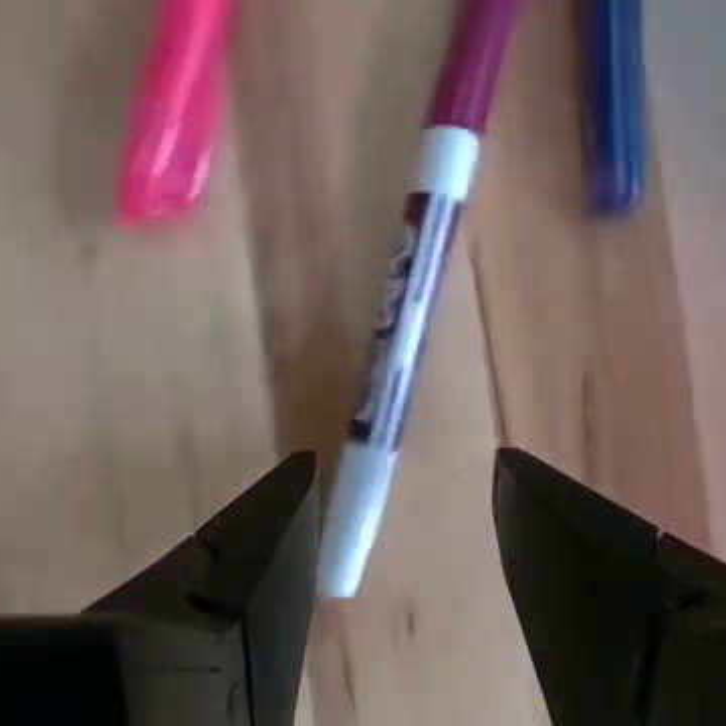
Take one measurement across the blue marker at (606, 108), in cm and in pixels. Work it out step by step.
True span ≈ 1.1 cm
Edges: (585, 109), (643, 107)
Span in pixels = √((643 − 585)² + (109 − 107)²) = 58 px
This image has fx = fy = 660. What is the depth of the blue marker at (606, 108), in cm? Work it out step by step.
Distance = focal length × true span / span in pixels = 660 × 1.1 / 58 = 12.5 cm
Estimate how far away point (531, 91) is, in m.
0.135
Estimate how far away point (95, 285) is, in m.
0.125
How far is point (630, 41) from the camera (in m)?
0.133
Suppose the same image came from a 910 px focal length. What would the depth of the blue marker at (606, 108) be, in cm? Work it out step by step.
Distance = focal length × true span / span in pixels = 910 × 1.1 / 58 = 17.3 cm
